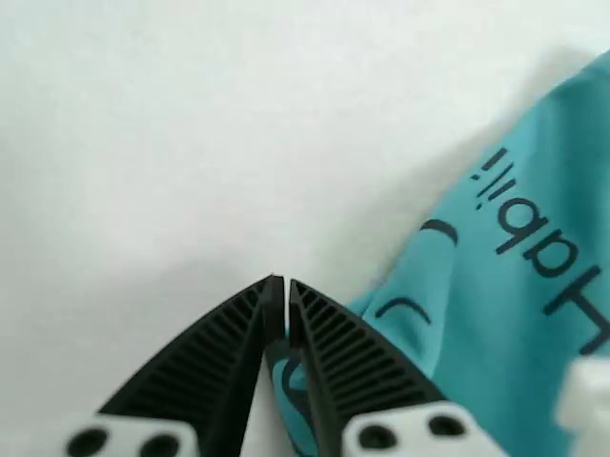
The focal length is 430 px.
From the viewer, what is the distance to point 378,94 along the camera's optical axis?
150 millimetres

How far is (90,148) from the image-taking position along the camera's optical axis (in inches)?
5.93

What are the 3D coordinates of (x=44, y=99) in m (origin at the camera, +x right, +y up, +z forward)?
(-0.091, 0.045, 0.151)

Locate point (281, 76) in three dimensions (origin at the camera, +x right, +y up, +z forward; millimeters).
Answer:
(-8, 53, 150)

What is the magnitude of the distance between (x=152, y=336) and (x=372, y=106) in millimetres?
111

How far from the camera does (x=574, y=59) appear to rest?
149 mm

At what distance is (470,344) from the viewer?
0.14m

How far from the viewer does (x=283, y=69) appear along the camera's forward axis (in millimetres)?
150

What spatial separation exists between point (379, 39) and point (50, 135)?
11.9cm

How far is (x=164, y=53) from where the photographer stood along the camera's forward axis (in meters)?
0.15

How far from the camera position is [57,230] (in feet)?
0.49

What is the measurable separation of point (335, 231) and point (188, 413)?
0.275 feet

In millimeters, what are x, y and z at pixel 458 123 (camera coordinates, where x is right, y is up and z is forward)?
(53, 36, 149)

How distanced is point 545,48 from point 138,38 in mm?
141

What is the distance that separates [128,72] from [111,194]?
4.3cm

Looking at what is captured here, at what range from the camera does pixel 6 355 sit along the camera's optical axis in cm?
15.1

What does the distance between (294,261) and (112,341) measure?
6.9cm

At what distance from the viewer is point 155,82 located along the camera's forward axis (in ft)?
0.49
